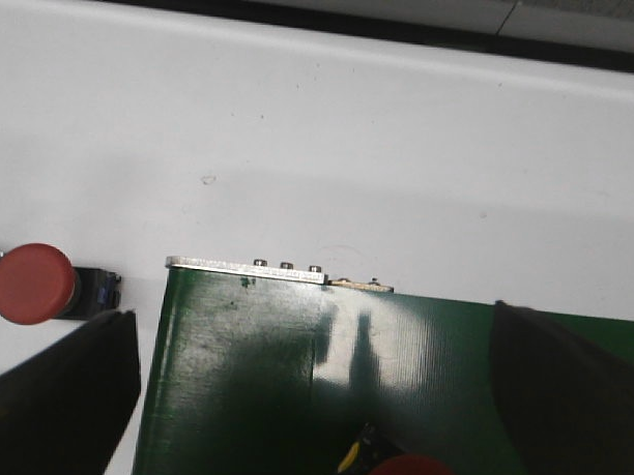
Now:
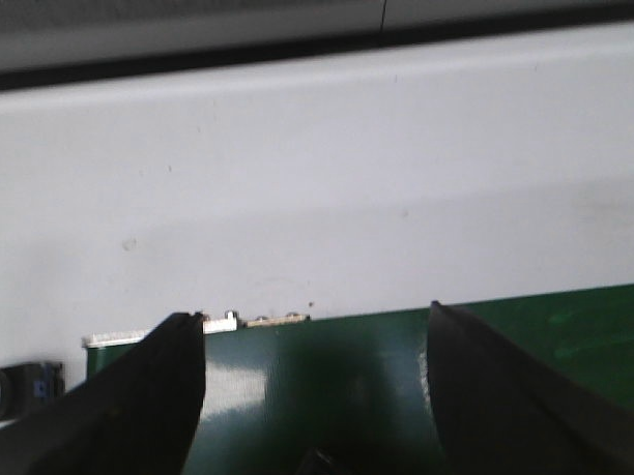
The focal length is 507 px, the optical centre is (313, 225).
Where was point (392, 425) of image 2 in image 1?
[453, 411]
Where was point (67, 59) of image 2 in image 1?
out of view
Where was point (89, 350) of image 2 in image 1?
[172, 270]
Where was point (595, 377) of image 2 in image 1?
out of view
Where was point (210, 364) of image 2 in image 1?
[290, 311]
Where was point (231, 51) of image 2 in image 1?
[347, 16]
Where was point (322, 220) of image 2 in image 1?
[400, 203]
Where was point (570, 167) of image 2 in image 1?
out of view
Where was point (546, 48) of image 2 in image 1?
out of view
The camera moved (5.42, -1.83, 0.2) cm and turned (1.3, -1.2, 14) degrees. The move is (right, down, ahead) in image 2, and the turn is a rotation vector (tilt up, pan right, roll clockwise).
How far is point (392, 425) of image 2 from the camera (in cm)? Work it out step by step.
Same point in image 1: (453, 411)
Lens distortion: small
With the camera's turn undone = (453, 411) rotated by (-1.3, 1.2, -14) degrees = (509, 384)
Shift in x = 509 - 392 = 117 px
Pixels from centre = 509 - 313 = 196 px
Depth = (focal length * move right - pixels from centre * move ahead) / shift = (507 * 5.42 - 196 * 0.2) / 117 = (2747.94 - 39.2) / 117 = 2708.74 / 117 = 23.2 cm
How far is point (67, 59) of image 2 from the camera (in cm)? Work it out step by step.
Same point in image 1: out of view, so can't triangulate
Depth ≈ 35.1 cm
